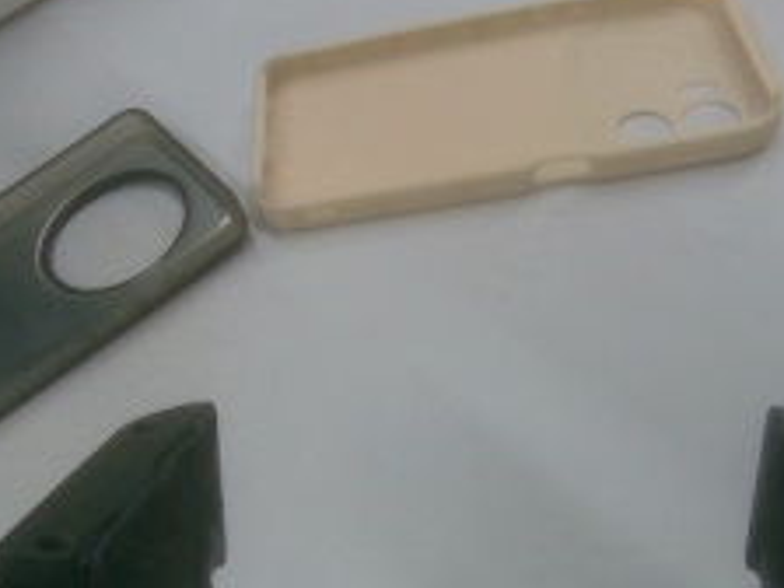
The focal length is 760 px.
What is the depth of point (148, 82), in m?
0.299
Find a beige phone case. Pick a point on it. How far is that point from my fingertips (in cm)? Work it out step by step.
Where the fingertips would meet: pixel (479, 440), depth ≈ 11.2 cm
Beige phone case: pixel (596, 89), depth ≈ 25.7 cm
Forward = object depth - fingertip depth = 25.7 - 11.2 = 14.5 cm
Right of the fingertips ≈ 5.2 cm
Down from the fingertips ≈ -11.0 cm
Distance = √(forward² + right² + down²) = √(14.5² + 5.2² + (-11.0)²) = 18.9 cm
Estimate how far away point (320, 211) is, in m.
0.242
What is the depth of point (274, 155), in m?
0.265
